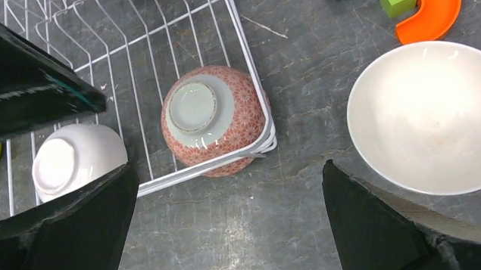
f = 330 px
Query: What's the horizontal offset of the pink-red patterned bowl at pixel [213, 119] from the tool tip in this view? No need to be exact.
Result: 15 millimetres left or so.
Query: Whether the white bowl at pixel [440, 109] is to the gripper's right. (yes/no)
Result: Yes
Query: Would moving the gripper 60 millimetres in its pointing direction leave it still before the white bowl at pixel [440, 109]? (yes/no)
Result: Yes
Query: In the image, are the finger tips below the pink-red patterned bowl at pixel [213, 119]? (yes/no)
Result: Yes.
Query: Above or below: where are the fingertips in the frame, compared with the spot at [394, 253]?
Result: The fingertips appear above the spot at [394, 253] in the frame.
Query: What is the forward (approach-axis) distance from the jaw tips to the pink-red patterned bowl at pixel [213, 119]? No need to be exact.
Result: 109 millimetres more.
